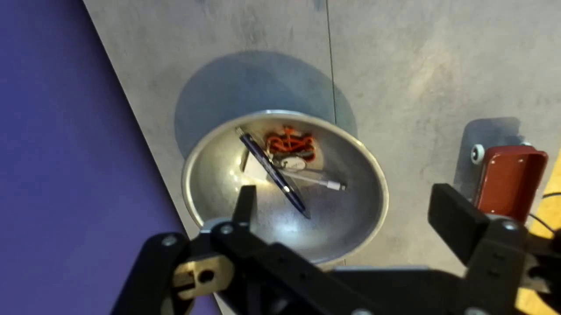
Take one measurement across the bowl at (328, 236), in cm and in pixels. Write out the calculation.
Physical span ≈ 18.1 cm
Opposite edges: (192, 150), (386, 213)
Span in the image = √((386 - 192)² + (213 - 150)²) = 204 px
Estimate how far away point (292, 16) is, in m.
0.29
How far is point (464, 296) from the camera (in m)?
0.07
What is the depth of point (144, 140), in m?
0.40
